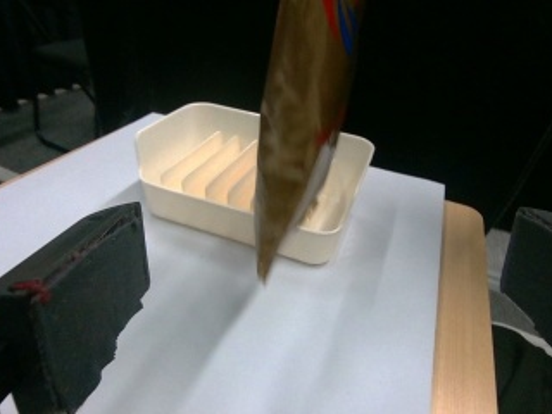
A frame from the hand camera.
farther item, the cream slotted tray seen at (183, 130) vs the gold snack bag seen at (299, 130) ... cream slotted tray
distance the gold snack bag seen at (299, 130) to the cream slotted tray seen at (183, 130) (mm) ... 310
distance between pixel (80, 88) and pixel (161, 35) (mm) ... 1787
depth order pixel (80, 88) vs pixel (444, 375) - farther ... pixel (80, 88)
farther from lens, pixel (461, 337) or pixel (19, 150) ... pixel (19, 150)
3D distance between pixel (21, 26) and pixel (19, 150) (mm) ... 825
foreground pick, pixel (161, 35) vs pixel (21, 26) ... pixel (161, 35)
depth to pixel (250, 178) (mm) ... 391
